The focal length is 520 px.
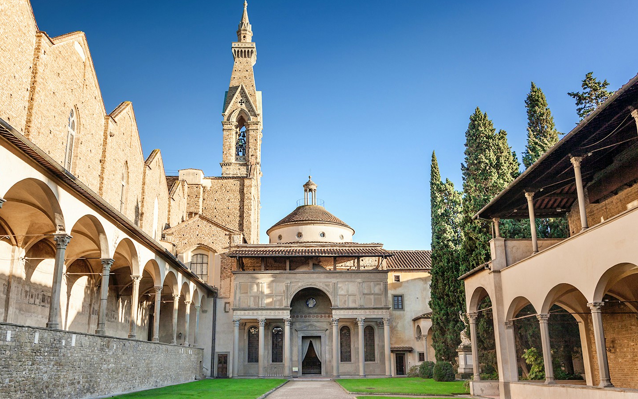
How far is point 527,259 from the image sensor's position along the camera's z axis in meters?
15.7

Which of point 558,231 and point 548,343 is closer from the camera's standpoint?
point 548,343

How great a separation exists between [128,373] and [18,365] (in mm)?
7835

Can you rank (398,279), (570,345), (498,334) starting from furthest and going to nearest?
(398,279)
(570,345)
(498,334)

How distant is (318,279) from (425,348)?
9.57 m

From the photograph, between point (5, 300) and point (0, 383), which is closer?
point (0, 383)

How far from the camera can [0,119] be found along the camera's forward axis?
10.7 meters

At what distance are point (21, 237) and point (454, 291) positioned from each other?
2082 cm

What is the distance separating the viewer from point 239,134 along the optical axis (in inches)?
2039

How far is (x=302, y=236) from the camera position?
140 feet

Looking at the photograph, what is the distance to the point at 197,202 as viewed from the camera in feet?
146

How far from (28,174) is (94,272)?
1422 centimetres

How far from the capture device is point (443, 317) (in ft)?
94.1

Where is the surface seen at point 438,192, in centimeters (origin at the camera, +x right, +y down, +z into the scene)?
(745, -45, 3249)

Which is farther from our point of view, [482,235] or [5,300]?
[482,235]

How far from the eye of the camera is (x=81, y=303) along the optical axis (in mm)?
25315

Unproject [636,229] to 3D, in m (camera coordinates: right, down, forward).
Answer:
(6.28, 0.59, 10.40)

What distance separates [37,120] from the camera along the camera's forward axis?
19551 mm

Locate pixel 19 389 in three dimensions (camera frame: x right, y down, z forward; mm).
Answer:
(-7007, 4433, 11997)

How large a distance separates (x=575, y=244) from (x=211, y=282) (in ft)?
94.2

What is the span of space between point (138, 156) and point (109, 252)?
51.5ft

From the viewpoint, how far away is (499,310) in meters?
17.2

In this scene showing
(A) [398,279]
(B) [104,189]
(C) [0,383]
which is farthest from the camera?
(A) [398,279]
